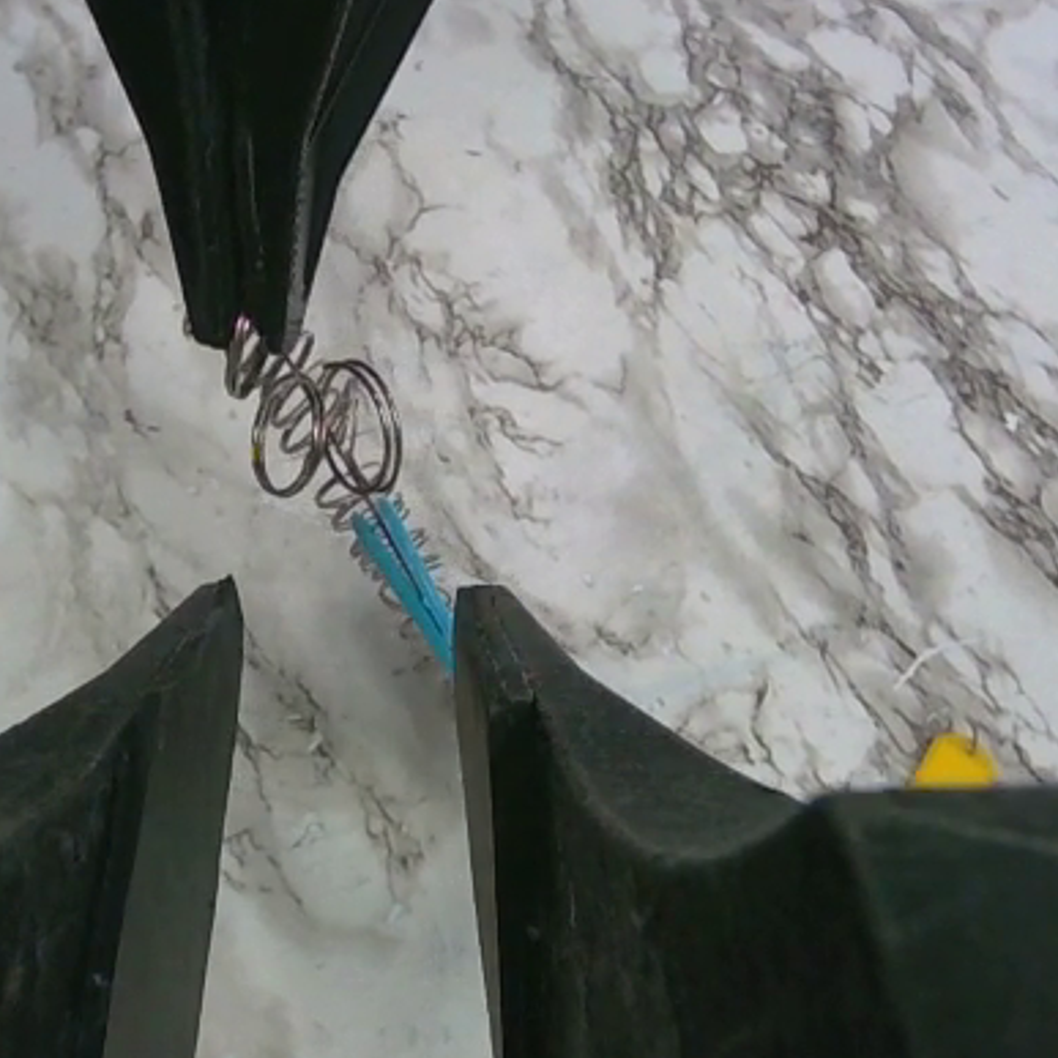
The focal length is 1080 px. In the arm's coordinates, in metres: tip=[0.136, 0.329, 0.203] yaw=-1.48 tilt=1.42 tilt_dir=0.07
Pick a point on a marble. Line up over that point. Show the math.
Marble: at (802, 285)
Going straight down, the gripper lands at: (290, 870)
Offset right in the picture: about 0.203 m
Offset up in the picture: about 0.229 m
Picture right, in the arm's axes = (cos(yaw), sin(yaw)) = (cos(-1.48), sin(-1.48)) = (0.091, -0.996)
Picture up, in the arm's axes = (-sin(yaw), cos(yaw)) = (0.996, 0.091)
Move = offset right * picture right + offset up * picture up = 0.203 * (0.091, -0.996) + 0.229 * (0.996, 0.091) = (0.247, -0.181) m
New position = tip + move = (0.136, 0.329) + (0.247, -0.181) = (0.383, 0.148) m
Length of the move = sqrt(0.247^2 + (-0.181)^2) = 0.306 m
Lined up already (within 0.02 m)? 0.306 >= 0.02, so no
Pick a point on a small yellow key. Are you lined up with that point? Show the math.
Small yellow key: at (952, 764)
Going straight down, the gripper lands at: (290, 870)
Offset right in the picture: about 0.210 m
Offset up in the picture: about 0.031 m
Picture right, in the arm's axes = (cos(yaw), sin(yaw)) = (cos(-1.48), sin(-1.48)) = (0.091, -0.996)
Picture up, in the arm's axes = (-sin(yaw), cos(yaw)) = (0.996, 0.091)
Move = offset right * picture right + offset up * picture up = 0.210 * (0.091, -0.996) + 0.031 * (0.996, 0.091) = (0.050, -0.206) m
New position = tip + move = (0.136, 0.329) + (0.050, -0.206) = (0.186, 0.123) m
Length of the move = sqrt(0.050^2 + (-0.206)^2) = 0.212 m
Lined up (within 0.02 m)? 0.212 >= 0.02, so no
